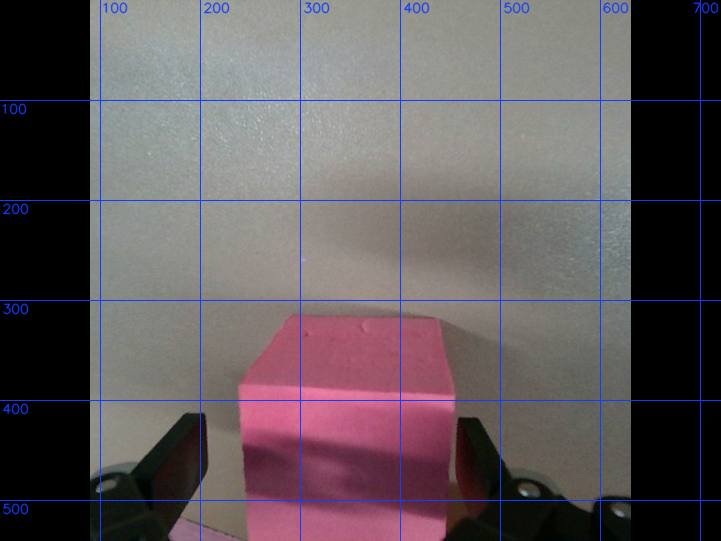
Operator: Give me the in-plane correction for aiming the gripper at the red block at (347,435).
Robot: It needs 1 centimetre right and 2 centimetres up.
